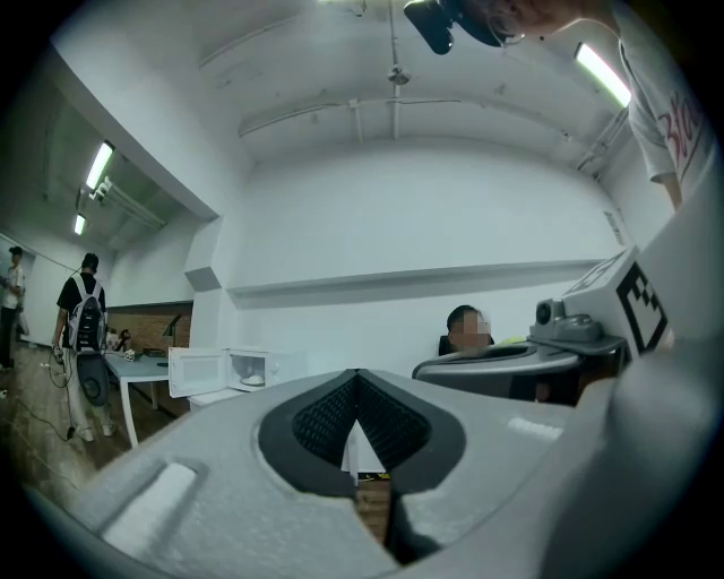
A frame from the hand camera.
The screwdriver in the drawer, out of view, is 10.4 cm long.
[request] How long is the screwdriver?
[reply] The screwdriver is 10.4 cm long.
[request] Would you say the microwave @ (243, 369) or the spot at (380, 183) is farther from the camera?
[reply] the spot at (380, 183)
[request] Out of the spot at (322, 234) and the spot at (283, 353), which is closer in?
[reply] the spot at (283, 353)
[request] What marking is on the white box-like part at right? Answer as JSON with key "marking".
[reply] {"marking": "black and white square marker"}
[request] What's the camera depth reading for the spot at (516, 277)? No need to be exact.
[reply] 1.1 m
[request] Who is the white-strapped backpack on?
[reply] the person in a black shirt
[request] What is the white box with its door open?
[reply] It is a microwave.
